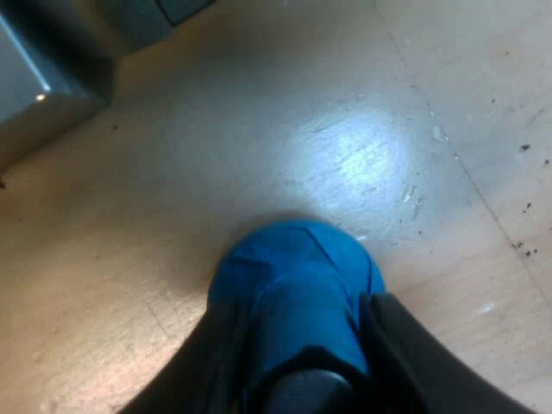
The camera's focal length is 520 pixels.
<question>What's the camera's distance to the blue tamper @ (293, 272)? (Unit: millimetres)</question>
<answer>Roughly 120 mm</answer>
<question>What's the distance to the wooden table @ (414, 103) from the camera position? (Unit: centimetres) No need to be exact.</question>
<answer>Roughly 15 cm</answer>
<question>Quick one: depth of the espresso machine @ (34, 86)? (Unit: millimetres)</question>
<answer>Roughly 93 mm</answer>
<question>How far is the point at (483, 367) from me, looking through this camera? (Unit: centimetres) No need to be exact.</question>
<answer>Roughly 16 cm</answer>
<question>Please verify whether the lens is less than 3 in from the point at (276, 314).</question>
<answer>No</answer>
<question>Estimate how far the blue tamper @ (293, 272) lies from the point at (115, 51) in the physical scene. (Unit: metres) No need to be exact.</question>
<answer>Roughly 0.06 m</answer>
